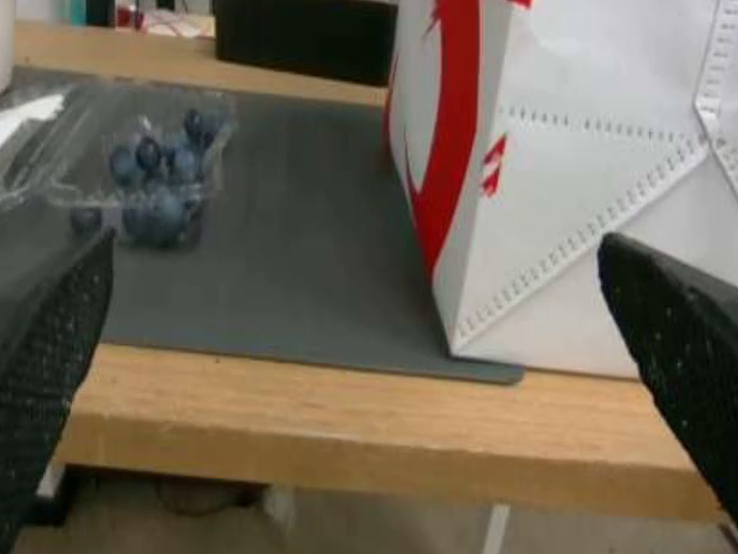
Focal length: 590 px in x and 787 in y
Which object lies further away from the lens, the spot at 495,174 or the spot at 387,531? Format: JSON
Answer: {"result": "spot at 387,531"}
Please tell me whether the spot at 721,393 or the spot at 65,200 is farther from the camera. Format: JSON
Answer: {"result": "spot at 65,200"}
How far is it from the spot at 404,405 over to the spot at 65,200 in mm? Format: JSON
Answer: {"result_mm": 233}
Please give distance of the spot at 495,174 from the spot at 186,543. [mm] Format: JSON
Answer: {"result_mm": 1070}
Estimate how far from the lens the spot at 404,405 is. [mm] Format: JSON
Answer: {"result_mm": 243}
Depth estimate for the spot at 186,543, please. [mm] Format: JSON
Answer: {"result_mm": 1134}
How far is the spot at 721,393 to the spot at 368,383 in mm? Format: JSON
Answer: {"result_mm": 169}
